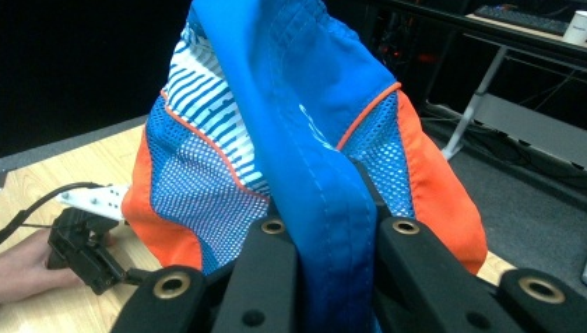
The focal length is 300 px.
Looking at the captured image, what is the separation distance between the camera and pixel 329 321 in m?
0.073

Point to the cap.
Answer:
(303, 139)

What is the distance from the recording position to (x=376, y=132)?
0.428 ft

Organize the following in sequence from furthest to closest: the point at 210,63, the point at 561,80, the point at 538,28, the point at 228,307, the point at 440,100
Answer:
the point at 440,100 → the point at 561,80 → the point at 538,28 → the point at 210,63 → the point at 228,307

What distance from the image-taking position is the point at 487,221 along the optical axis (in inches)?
54.48

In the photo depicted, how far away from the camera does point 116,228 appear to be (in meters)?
0.470

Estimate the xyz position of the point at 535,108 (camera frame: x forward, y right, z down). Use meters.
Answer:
(1.567, 1.254, -0.300)

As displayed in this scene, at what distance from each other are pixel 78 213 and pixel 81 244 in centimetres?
3.8

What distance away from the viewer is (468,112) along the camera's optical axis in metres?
1.578

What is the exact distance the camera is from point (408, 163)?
12.5 centimetres

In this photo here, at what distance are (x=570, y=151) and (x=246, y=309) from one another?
181.9 cm

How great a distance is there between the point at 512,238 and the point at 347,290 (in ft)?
5.209

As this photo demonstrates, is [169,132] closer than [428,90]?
Yes

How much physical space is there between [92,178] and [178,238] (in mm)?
528

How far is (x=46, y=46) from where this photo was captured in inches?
47.15

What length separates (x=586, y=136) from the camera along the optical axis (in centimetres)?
130.5

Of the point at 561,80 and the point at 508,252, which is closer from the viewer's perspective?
the point at 508,252

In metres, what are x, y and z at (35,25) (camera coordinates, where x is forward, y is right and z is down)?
(1.141, -0.980, -0.534)
